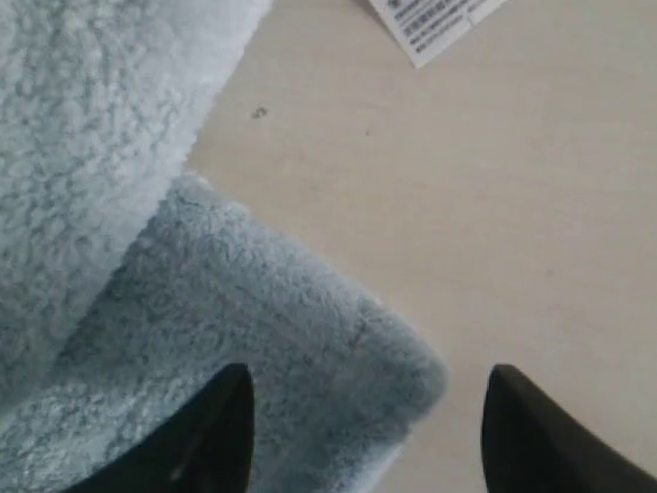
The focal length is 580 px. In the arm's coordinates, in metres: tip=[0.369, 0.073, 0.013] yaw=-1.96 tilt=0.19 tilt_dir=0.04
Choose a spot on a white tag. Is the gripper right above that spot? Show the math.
White tag: at (439, 21)
Going straight down, the gripper lands at: (374, 380)
Offset right in the image: about 0.012 m
Offset up in the image: about 0.079 m
Image right, in the arm's axes = (cos(yaw), sin(yaw)) = (cos(-1.96), sin(-1.96)) = (-0.379, -0.925)
Image up, in the arm's axes = (-sin(yaw), cos(yaw)) = (0.925, -0.379)
Move = offset right * image right + offset up * image up = 0.012 * (-0.379, -0.925) + 0.079 * (0.925, -0.379) = (0.069, -0.041) m
Goal = tip + move = (0.369, 0.073) + (0.069, -0.041) = (0.438, 0.032) m
Length of the move = sqrt(0.069^2 + (-0.041)^2) = 0.080 m
Lined up (within 0.02 m)? 0.080 >= 0.02, so no
